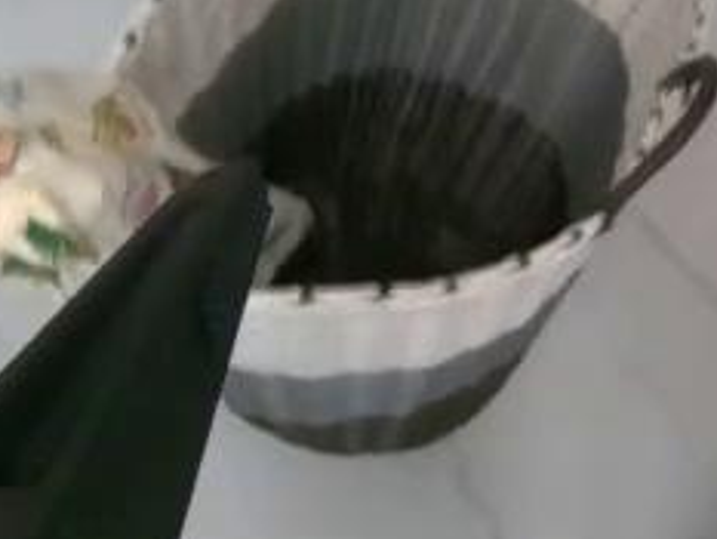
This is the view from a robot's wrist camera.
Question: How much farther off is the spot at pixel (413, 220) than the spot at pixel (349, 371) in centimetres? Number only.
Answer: 37.9

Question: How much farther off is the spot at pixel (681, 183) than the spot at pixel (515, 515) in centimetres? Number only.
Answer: 18.1

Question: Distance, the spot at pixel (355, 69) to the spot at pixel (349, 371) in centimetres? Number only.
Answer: 37.5

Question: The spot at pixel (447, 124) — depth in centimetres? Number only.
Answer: 100.8

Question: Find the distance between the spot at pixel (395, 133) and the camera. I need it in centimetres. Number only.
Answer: 101.7

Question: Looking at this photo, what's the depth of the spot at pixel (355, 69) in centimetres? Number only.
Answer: 94.5

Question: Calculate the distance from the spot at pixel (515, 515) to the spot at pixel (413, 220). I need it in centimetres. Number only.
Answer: 31.5

